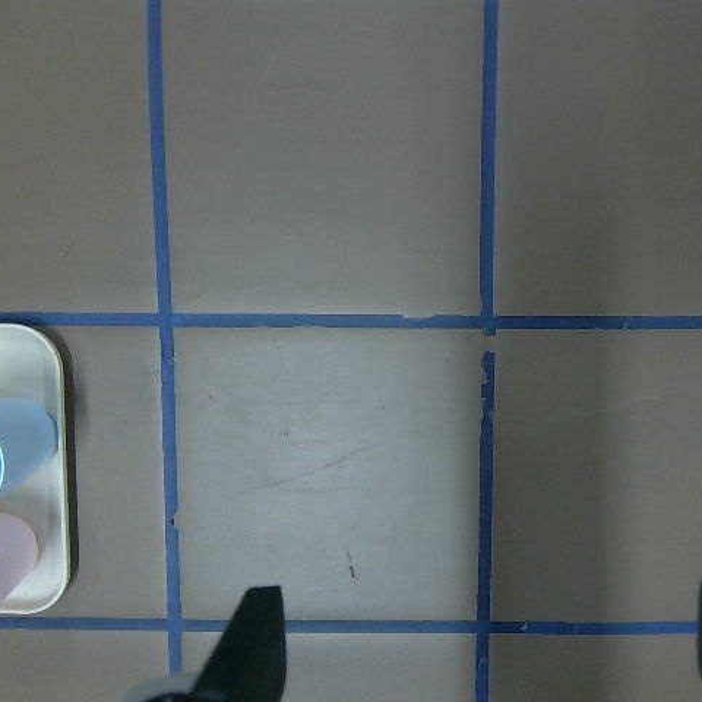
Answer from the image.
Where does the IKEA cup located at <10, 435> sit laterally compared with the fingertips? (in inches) 11.6 inches left
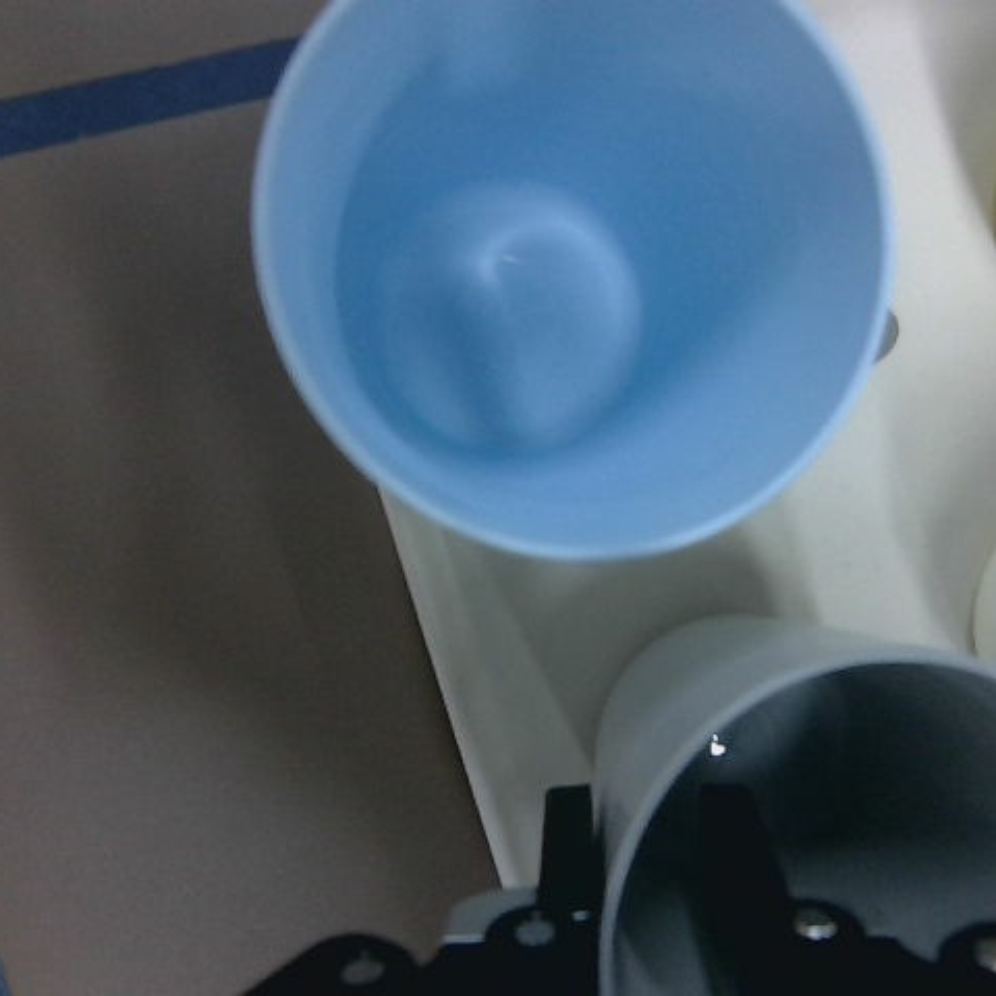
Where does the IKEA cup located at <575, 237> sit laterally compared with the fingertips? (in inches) 0.5 inches left
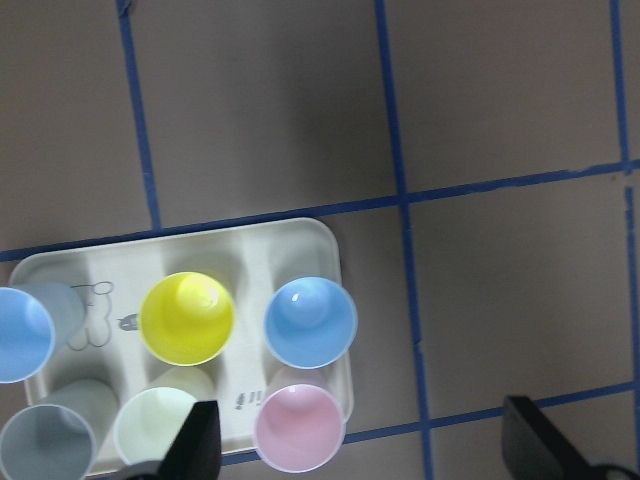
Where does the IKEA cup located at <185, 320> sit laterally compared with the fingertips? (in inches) 5.6 inches left
